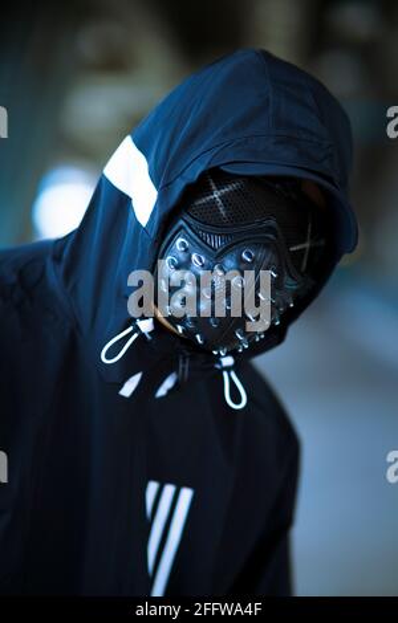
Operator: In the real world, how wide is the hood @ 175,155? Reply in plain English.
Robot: The physical width of the hood @ 175,155 comes out to 287 millimetres.
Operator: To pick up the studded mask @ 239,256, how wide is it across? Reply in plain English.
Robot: The breadth of the studded mask @ 239,256 is about 174 millimetres.
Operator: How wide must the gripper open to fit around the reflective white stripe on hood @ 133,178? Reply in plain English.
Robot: To grasp the reflective white stripe on hood @ 133,178, the gripper must open about 43 millimetres.
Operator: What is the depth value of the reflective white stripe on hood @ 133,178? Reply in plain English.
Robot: In camera coordinates, the reflective white stripe on hood @ 133,178 has a depth of 1073 millimetres.
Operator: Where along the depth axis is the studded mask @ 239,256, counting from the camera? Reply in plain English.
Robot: The range from the camera to the studded mask @ 239,256 is 1038 millimetres.
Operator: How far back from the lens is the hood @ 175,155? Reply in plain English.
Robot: The hood @ 175,155 lies at roughly 1013 millimetres from the camera.
